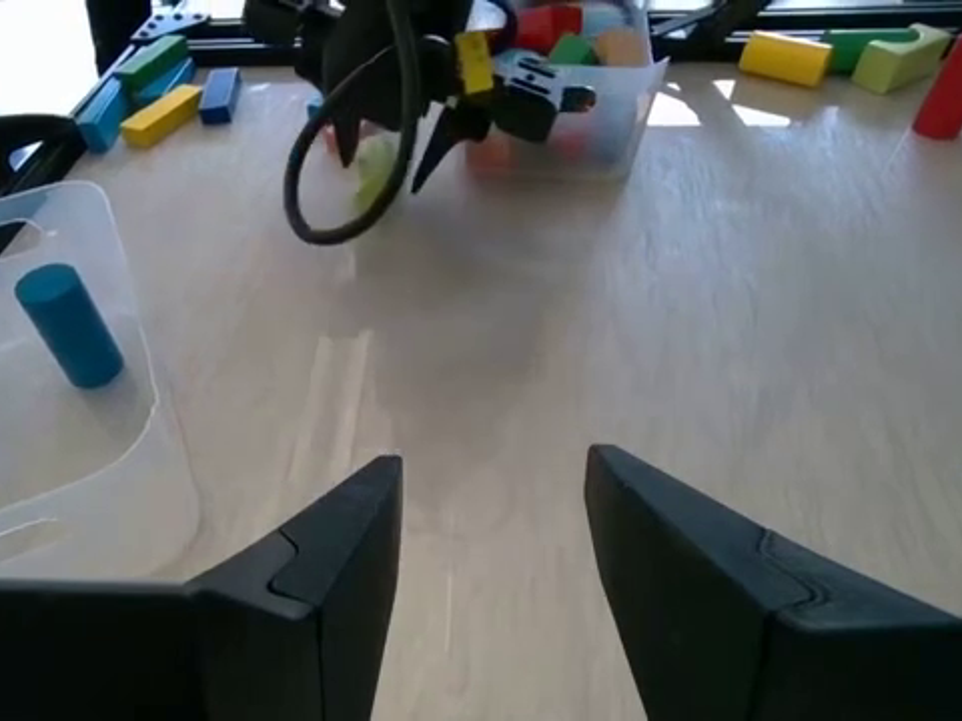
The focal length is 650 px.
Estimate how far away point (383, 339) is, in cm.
36.0
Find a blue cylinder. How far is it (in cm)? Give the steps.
Position in the image: (53, 297)
Endpoints: (36, 269), (107, 380)
Size in pixels = sqrt((107 - 36)^2 + (380 - 269)^2) = 132 px
Actual size ≈ 6.6 cm
Depth = focal length * actual size / size in pixels = 650 * 6.6 / 132 = 32.5 cm
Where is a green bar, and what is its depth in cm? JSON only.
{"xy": [850, 41], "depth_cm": 51.2}
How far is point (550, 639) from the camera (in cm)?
25.0
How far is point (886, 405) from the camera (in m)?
0.313
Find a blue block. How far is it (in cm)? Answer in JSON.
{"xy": [107, 111], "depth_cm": 51.6}
